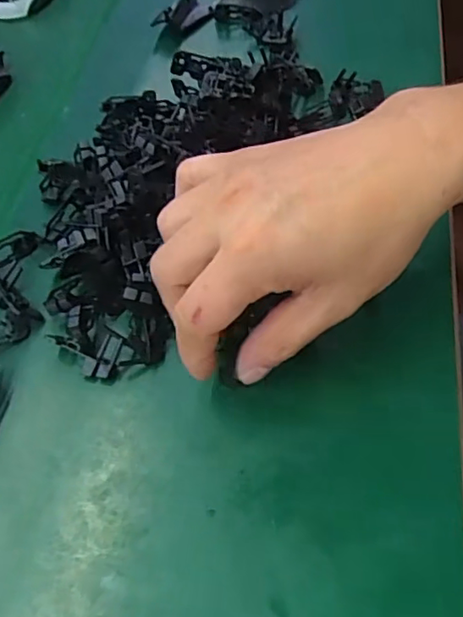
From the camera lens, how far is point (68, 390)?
0.331 metres

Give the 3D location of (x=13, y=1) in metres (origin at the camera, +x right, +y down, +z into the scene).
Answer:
(-0.204, -0.288, 0.527)

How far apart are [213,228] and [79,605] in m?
0.182

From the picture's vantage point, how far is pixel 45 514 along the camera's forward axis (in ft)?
0.973

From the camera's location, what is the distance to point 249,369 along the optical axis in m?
0.300

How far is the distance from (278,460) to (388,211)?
0.141 meters

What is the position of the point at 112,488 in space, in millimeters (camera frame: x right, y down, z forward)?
(-60, 91, 302)

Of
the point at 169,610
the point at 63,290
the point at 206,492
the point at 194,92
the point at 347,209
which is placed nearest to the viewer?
the point at 347,209

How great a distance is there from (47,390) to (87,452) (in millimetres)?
45

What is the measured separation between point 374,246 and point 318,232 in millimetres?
27

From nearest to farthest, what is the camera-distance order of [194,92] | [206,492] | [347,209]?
[347,209]
[206,492]
[194,92]

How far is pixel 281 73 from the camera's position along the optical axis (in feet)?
1.451

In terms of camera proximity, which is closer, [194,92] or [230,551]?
[230,551]

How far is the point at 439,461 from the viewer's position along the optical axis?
29.6 centimetres

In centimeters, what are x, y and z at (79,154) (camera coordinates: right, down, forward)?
(-10.4, -10.6, 39.2)

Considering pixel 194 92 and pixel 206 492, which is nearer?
pixel 206 492

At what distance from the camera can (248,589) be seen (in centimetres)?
27.6

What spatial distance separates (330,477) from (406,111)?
18.3 centimetres

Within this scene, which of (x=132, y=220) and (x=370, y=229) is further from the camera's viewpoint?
(x=132, y=220)

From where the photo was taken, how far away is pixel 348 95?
43.2 centimetres

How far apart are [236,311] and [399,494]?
0.126 meters

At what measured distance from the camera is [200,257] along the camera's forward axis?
0.268 meters

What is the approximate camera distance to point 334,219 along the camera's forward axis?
0.242 m
